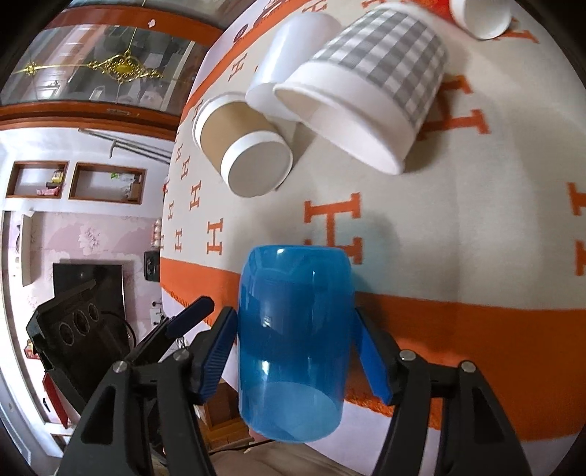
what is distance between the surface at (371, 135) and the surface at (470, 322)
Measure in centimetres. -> A string stretched from the surface at (371, 135) to the surface at (470, 322) would measure 9 centimetres.
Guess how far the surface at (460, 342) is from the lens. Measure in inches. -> Relative to the camera, the surface at (460, 342) sits at a depth of 3 inches.
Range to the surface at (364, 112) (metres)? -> The surface at (364, 112) lies at roughly 0.06 metres from the camera.
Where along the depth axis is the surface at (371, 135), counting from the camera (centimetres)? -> From the viewpoint of this photo, the surface at (371, 135) is 7 centimetres away.
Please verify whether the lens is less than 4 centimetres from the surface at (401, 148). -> no
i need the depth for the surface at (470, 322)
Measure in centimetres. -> From the lens, the surface at (470, 322) is about 8 centimetres away.
